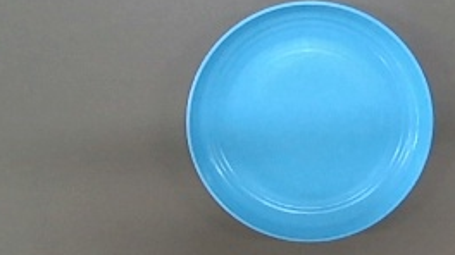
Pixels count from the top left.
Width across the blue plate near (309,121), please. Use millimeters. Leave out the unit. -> 196
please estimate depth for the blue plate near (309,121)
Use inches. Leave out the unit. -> 21.8
